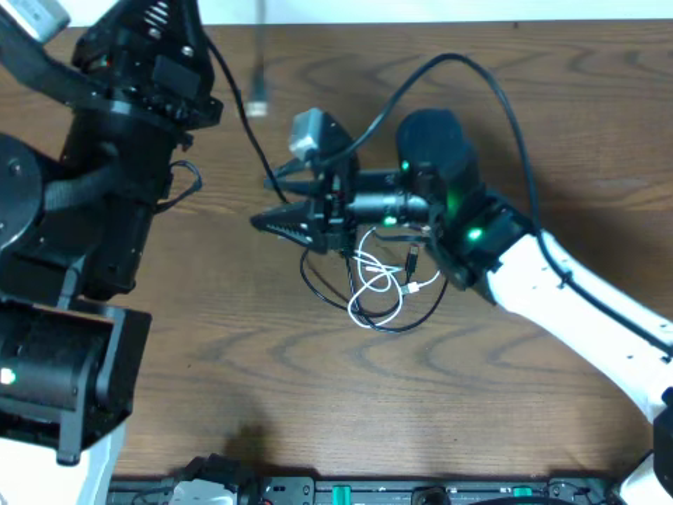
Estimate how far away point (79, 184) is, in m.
0.308
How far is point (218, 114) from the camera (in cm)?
36.8
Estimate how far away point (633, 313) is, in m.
0.474
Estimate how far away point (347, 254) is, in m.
0.626
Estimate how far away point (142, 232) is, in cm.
36.9
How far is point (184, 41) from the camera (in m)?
0.400
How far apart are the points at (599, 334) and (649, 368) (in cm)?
4.4
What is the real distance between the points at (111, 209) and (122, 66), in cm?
7.7
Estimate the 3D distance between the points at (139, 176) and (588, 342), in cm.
34.2
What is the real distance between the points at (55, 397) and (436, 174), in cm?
32.5
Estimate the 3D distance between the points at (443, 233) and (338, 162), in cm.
12.5
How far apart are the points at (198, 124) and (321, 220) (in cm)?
22.5
